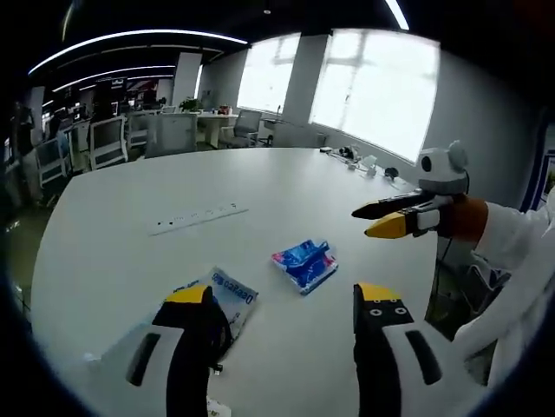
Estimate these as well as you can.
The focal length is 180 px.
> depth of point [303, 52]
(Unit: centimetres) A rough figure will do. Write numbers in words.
Two hundred thirty-three centimetres.
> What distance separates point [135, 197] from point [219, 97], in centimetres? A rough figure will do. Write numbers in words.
Five hundred twenty-eight centimetres.
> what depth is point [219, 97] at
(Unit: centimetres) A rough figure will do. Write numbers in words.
Four hundred forty-six centimetres.
